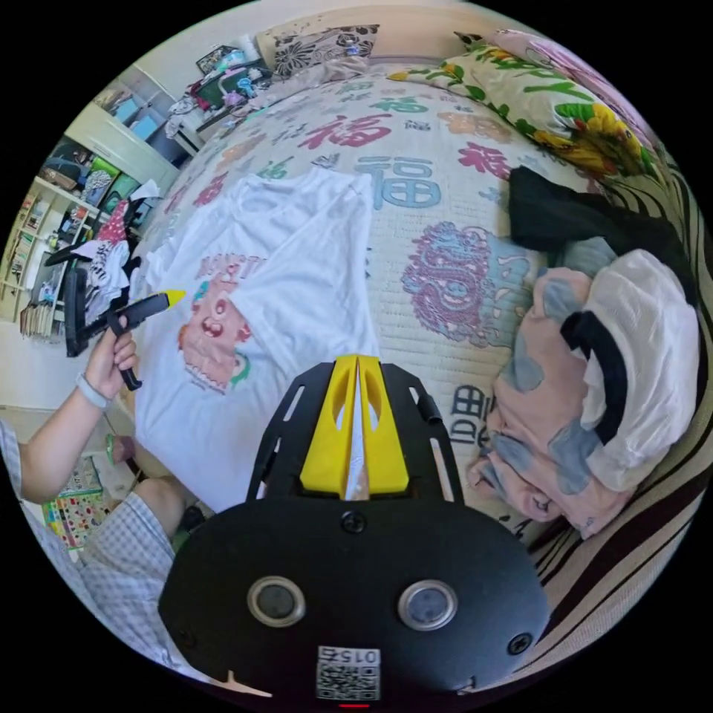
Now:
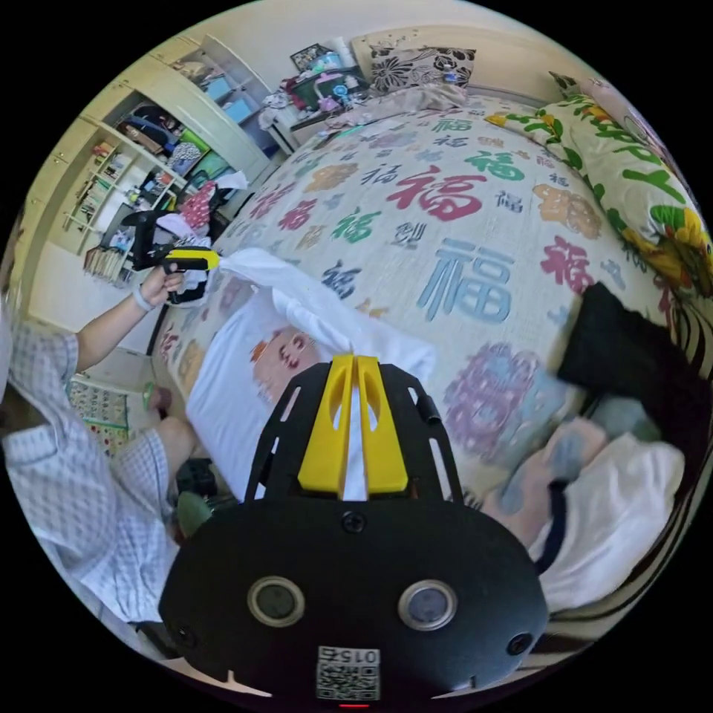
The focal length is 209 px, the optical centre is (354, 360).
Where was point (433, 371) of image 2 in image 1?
[381, 264]
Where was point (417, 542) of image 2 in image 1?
on the gripper
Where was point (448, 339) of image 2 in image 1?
[387, 230]
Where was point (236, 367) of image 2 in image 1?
[170, 353]
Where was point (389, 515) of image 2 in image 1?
on the gripper
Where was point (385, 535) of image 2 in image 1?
on the gripper
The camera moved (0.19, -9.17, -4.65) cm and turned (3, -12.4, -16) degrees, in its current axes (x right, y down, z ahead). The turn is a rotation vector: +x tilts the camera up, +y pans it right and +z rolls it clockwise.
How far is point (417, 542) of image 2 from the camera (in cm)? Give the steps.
In image 1: it moves with the camera, so can't triangulate
Depth by eye ≈ 3.9 cm
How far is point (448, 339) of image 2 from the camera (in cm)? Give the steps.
In image 1: (387, 230)
Lens distortion: too large to triangulate
Depth by eye ≈ 25.5 cm
